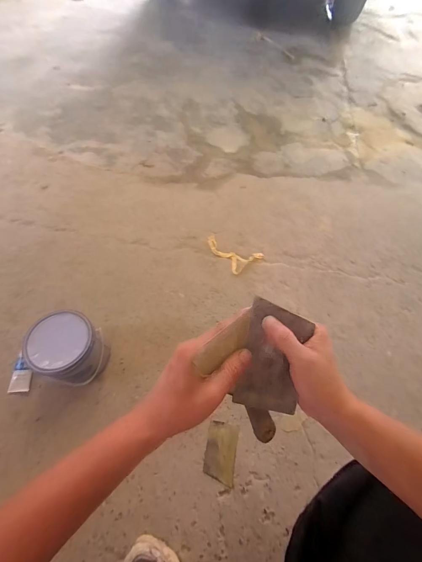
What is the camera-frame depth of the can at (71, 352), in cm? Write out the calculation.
Opposite edges: (22, 349), (109, 349)
True span across the view ~ 22.7 cm
Apparent span = 109 - 22 = 87 px
Focal length ~ 250 px
Depth = focal length * true span / apparent span = 250 * 22.7 / 87 = 65.2 cm
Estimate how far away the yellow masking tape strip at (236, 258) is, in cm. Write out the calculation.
Opposite edges: (207, 239), (263, 259)
True span across the view ~ 22.5 cm
Apparent span = sqrt((263 - 207)**2 + (259 - 239)**2) = 59 px
Depth = focal length * true span / apparent span = 250 * 22.5 / 59 = 95.3 cm
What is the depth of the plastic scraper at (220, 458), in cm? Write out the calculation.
Opposite edges: (223, 422), (217, 481)
True span across the view ~ 14.9 cm
Apparent span = sqrt((223 - 217)**2 + (481 - 422)**2) = 59 px
Depth = focal length * true span / apparent span = 250 * 14.9 / 59 = 63.1 cm
